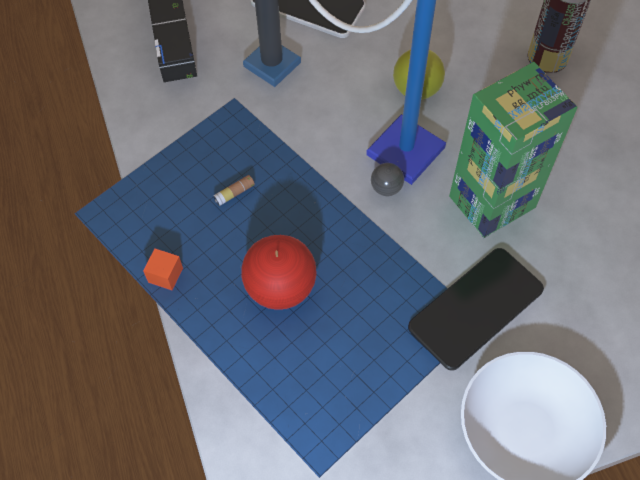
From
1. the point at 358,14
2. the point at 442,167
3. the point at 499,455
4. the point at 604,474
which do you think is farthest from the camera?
the point at 604,474

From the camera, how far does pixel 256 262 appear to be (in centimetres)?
90.2

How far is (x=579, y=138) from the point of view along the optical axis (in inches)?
41.70

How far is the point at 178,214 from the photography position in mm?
1012

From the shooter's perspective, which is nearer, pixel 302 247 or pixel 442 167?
pixel 302 247

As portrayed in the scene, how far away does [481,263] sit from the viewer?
96.8 centimetres

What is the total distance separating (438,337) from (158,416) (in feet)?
3.514

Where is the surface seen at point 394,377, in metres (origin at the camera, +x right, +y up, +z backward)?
(0.080, -0.147, -0.913)

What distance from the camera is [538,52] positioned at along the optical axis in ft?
3.552

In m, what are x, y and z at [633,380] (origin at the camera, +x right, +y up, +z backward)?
(0.335, -0.150, -0.909)

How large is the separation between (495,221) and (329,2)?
0.404m

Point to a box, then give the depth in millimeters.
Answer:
(510, 147), 835 millimeters

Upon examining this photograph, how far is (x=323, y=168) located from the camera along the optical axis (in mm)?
1042

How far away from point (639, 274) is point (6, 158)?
1.688 meters

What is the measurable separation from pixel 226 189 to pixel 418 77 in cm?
26.4

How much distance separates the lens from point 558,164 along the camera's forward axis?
1041mm

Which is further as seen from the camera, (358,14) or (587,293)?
(358,14)

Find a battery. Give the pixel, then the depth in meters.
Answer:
(234, 190), 1.012 meters

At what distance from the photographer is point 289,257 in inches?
35.43
